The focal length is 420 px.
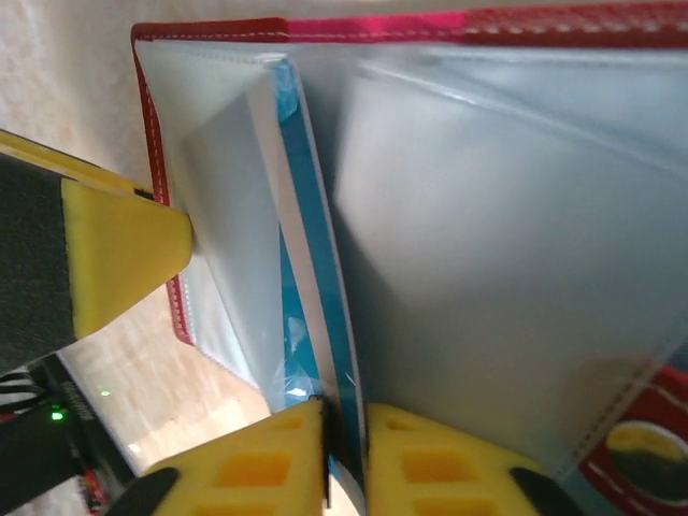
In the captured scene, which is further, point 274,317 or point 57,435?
point 57,435

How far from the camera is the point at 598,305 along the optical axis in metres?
0.063

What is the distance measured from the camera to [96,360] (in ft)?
0.877

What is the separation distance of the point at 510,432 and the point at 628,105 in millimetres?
56

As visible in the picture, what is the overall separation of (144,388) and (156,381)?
0.81 inches

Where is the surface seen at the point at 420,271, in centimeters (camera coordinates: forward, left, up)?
(7.9, -1.4, -0.2)

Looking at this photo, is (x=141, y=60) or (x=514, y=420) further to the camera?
(x=141, y=60)

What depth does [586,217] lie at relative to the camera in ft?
0.201

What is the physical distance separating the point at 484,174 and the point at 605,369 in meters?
0.035

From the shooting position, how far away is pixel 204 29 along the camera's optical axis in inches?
4.27

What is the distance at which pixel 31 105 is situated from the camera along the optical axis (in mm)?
219

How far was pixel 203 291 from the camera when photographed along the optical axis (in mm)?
129

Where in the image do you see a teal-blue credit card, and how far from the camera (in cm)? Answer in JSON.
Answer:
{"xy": [315, 247], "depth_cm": 8.7}

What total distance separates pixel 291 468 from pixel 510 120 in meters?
0.063

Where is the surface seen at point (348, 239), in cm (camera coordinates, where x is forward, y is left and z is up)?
(8.8, -0.1, 0.5)

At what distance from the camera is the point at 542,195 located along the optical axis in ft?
0.209

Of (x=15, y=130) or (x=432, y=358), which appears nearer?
(x=432, y=358)

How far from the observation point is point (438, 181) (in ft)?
0.238
